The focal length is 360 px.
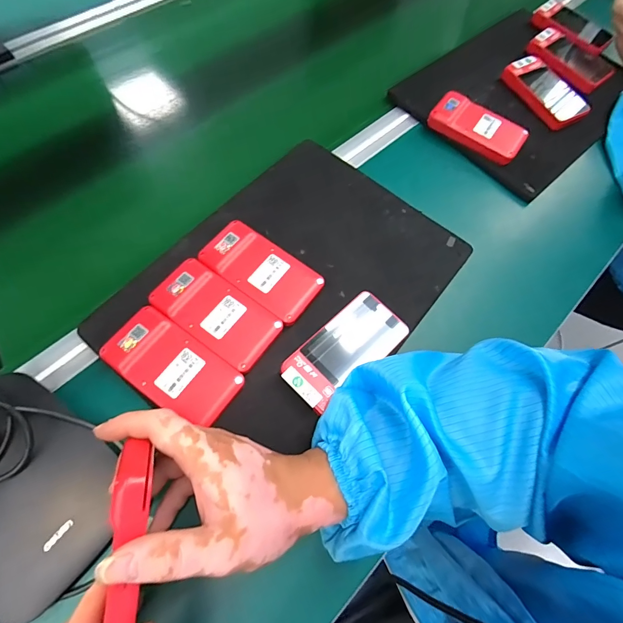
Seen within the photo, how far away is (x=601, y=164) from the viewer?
495mm

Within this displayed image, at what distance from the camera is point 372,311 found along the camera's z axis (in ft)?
1.15

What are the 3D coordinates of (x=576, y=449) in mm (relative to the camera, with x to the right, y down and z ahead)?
(170, 89, 232)

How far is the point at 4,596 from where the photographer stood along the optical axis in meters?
0.26

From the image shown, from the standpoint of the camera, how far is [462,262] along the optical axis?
409mm

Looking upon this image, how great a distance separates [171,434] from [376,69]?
1.36 m

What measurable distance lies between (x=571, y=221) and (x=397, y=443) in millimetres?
378

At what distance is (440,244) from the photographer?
414 millimetres

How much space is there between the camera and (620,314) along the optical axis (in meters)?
0.69

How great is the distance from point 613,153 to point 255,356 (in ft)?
1.79

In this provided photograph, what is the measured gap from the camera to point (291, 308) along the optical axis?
0.35m

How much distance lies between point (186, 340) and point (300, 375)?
4.27 inches

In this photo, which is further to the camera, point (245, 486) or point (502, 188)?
point (502, 188)

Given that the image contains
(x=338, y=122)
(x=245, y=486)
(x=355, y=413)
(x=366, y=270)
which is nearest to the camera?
(x=245, y=486)

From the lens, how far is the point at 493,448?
258mm

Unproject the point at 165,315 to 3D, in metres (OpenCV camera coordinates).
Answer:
(-0.136, 0.003, 0.337)

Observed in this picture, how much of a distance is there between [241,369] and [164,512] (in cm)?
12.3

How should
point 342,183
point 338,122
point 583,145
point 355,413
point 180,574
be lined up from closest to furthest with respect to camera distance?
point 180,574, point 355,413, point 342,183, point 583,145, point 338,122

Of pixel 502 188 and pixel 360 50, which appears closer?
pixel 502 188

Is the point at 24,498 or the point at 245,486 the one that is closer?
the point at 245,486

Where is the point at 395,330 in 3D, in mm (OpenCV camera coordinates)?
(80, 19, 345)

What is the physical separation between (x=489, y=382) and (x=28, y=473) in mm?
364

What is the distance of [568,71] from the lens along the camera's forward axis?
537 millimetres
